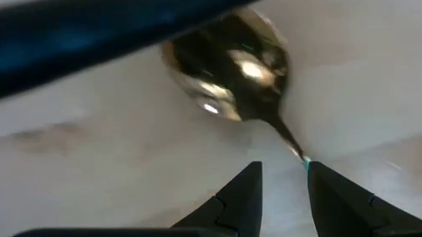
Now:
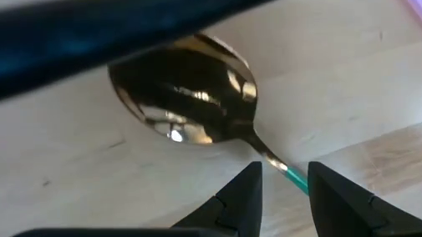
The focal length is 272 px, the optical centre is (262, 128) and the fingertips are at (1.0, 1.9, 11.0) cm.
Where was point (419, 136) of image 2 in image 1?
out of view
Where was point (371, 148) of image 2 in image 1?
[411, 145]
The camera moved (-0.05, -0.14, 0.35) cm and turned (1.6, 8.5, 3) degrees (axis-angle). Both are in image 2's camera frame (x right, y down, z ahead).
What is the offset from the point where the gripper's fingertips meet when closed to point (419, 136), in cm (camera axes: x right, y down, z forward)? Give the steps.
In image 1: out of view, so can't triangulate
Depth ≈ 15.2 cm
Right of the camera = (x - centre x) * depth / focal length = (419 - 262) * 15.2 / 272 = 8.8 cm
Down from the camera = (y - centre y) * depth / focal length = (136 - 128) * 15.2 / 272 = 0.4 cm
From the fingertips = (right, down, depth) - fingertips = (8.8, 0.4, 15.2) - (1.0, 1.9, 11.0) = (7.8, -1.5, 4.2) cm
Would closing now pinch that exact spot? no
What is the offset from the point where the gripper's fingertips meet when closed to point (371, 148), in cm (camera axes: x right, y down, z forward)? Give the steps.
In image 1: (411, 145)
Lens distortion: small
With the camera's turn undone = (411, 145) rotated by (-1.6, -8.5, -3) degrees = (363, 145)
Disparity in x = 363 - 371 = -8 px, too small to triangulate
Depth ≈ 14.2 cm
Right of the camera = (x - centre x) * depth / focal length = (371 - 262) * 14.2 / 272 = 5.7 cm
Down from the camera = (y - centre y) * depth / focal length = (148 - 128) * 14.2 / 272 = 1.0 cm
From the fingertips = (right, down, depth) - fingertips = (5.7, 1.0, 14.2) - (1.0, 1.9, 11.0) = (4.7, -0.9, 3.2) cm
Would closing now pinch that exact spot? no
